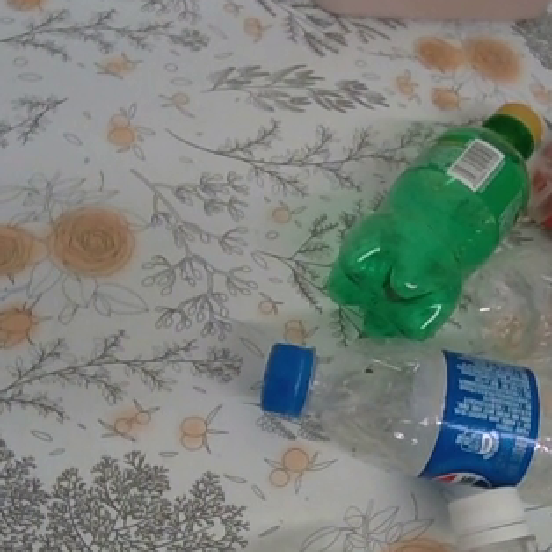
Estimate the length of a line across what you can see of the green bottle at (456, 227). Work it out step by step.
True span ≈ 5.8 cm
Edges: (393, 183), (491, 252)
Span in pixels = √((491 - 393)² + (252 - 183)²) = 120 px
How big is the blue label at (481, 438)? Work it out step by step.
True span ≈ 5.2 cm
Edges: (473, 483), (496, 362)
Span in pixels = √((496 - 473)² + (483 - 362)²) = 123 px
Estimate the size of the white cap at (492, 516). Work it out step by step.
True span ≈ 2.8 cm
Edges: (454, 526), (522, 509)
Span in pixels = √((522 - 454)² + (526 - 509)²) = 70 px
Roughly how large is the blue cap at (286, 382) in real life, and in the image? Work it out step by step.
True span ≈ 3.0 cm
Edges: (280, 413), (295, 344)
Span in pixels = √((295 - 280)² + (413 - 344)²) = 71 px
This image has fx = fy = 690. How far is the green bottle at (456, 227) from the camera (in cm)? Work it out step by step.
Distance from the camera = focal length × true span / span in pixels = 690 × 5.8 / 120 = 33.4 cm
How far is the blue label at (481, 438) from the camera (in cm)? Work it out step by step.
Distance from the camera = focal length × true span / span in pixels = 690 × 5.2 / 123 = 29.2 cm
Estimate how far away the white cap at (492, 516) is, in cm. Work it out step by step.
Distance from the camera = focal length × true span / span in pixels = 690 × 2.8 / 70 = 27.6 cm
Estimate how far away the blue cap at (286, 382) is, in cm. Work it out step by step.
Distance from the camera = focal length × true span / span in pixels = 690 × 3.0 / 71 = 29.2 cm
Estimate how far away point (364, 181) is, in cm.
39.1
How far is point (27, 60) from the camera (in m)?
0.370
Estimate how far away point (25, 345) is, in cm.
30.6
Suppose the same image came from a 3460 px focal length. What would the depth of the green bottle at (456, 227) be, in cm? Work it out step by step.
Distance from the camera = focal length × true span / span in pixels = 3460 × 5.8 / 120 = 167.2 cm
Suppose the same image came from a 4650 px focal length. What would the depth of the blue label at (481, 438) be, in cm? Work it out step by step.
Distance from the camera = focal length × true span / span in pixels = 4650 × 5.2 / 123 = 196.6 cm
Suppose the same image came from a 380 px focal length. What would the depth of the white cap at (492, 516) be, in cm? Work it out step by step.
Distance from the camera = focal length × true span / span in pixels = 380 × 2.8 / 70 = 15.2 cm
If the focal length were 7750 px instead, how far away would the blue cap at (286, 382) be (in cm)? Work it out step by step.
Distance from the camera = focal length × true span / span in pixels = 7750 × 3.0 / 71 = 327.5 cm
